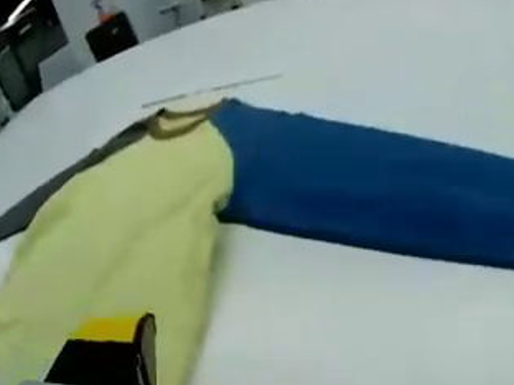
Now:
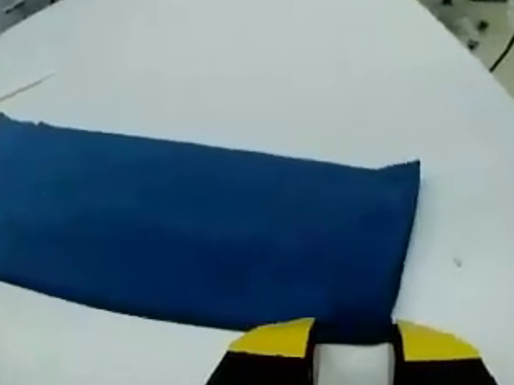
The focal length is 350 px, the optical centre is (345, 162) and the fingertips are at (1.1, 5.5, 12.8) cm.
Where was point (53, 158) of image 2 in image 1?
[301, 139]
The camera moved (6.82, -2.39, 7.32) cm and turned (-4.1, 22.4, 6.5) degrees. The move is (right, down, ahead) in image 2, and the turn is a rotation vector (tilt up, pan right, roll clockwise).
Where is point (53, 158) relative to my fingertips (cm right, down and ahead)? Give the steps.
In image 1: (301, 139)
Lens distortion: too large to triangulate
Depth by eye ~ 20.2 cm
Right of the camera ~ -22.7 cm
Down from the camera ~ -0.3 cm
From the fingertips = (right, down, depth) - fingertips = (-22.7, -0.3, 20.2) - (1.1, 5.5, 12.8) = (-23.8, -5.8, 7.4) cm
Between the fingers? no
